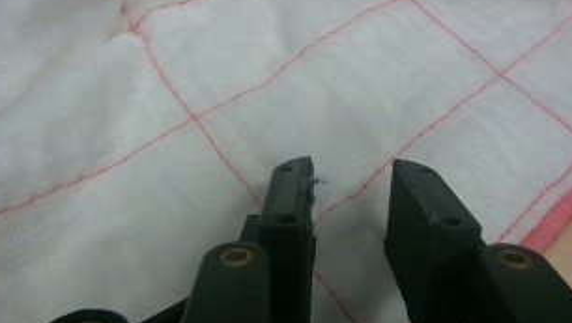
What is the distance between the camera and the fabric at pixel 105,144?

I'd say 5.8 inches.

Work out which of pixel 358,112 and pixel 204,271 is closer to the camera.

Pixel 204,271 is closer.

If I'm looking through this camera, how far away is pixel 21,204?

Roughly 5.4 inches.

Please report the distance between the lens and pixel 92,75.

I'd estimate 6.2 inches.

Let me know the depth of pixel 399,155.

About 5.7 inches from the camera.

